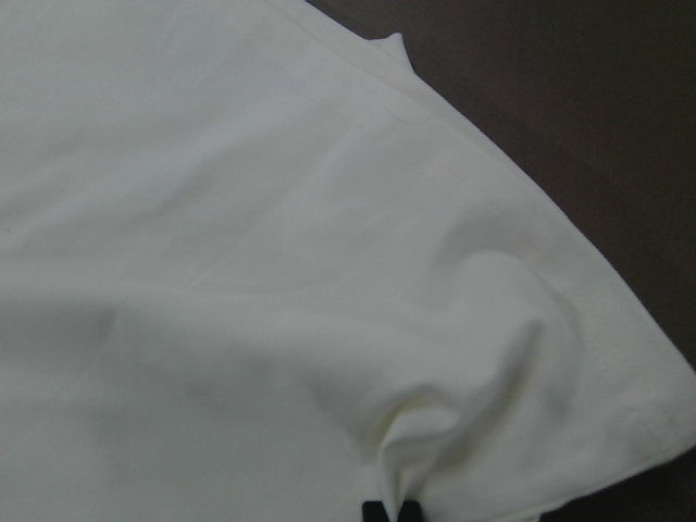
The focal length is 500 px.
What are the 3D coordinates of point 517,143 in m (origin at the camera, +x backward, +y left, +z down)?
(-0.188, -0.063, -0.043)

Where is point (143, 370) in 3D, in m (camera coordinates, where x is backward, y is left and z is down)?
(-0.187, 0.077, 0.041)

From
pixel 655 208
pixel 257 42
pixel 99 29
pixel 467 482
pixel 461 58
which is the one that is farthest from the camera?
pixel 99 29

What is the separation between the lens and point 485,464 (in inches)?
5.85

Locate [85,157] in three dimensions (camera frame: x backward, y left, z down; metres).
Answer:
(-0.227, 0.119, -0.046)

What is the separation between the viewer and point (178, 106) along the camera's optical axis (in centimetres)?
22.4

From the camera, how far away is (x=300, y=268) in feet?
0.619

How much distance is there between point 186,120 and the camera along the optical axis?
221mm

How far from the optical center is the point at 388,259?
0.596ft

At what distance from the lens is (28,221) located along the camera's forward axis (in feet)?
0.731

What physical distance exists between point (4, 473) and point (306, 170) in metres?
0.165

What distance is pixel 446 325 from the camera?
16.4cm

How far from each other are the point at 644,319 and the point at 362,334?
0.087m

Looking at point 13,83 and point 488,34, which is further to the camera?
point 13,83

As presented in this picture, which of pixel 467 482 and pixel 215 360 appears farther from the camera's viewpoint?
pixel 215 360

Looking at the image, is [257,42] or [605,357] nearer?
[605,357]

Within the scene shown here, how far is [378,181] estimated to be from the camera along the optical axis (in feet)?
0.630

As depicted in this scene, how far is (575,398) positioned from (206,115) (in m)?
0.180

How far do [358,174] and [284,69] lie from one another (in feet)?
0.206

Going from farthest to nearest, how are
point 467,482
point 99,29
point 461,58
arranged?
point 99,29 > point 461,58 > point 467,482

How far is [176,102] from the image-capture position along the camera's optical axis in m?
0.225

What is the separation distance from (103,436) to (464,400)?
0.440 feet

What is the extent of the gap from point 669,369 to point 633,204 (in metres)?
0.056
